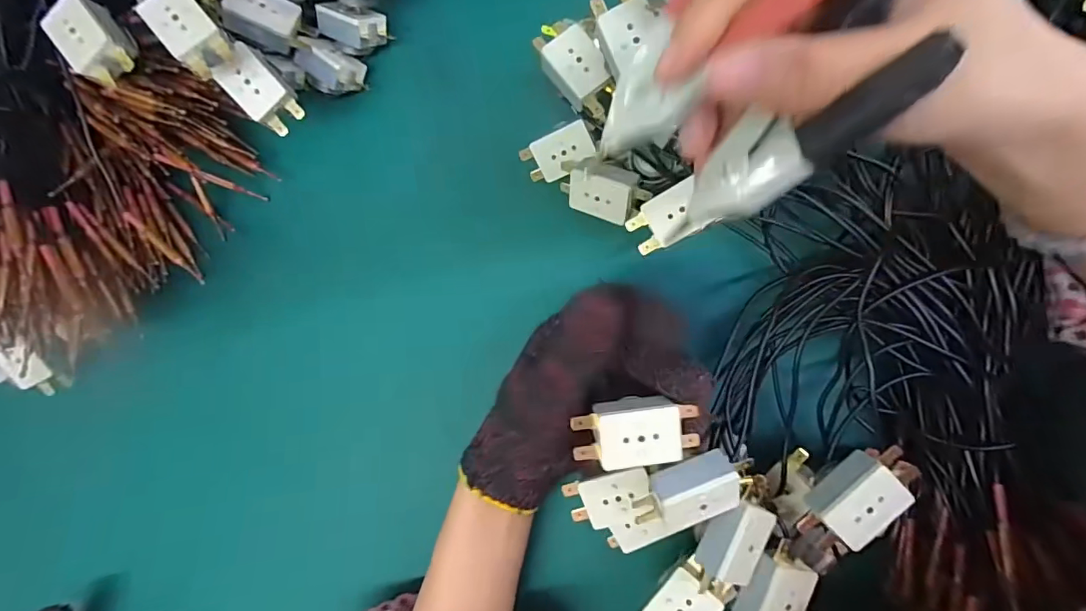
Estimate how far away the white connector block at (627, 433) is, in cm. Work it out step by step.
Opposite edges: (571, 428), (698, 411)
Actual span ≈ 6.1 cm
Apparent span = sqrt((698 - 571)^2 + (428 - 411)^2) = 128 px
Focal length ≈ 480 px
Depth = focal length * actual span / apparent span = 480 * 6.1 / 128 = 22.9 cm
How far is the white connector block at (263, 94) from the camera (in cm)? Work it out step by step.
Opposite edges: (234, 42), (304, 115)
Actual span ≈ 6.3 cm
Apparent span = sqrt((304 - 234)^2 + (115 - 42)^2) = 101 px
Depth = focal length * actual span / apparent span = 480 * 6.3 / 101 = 29.9 cm
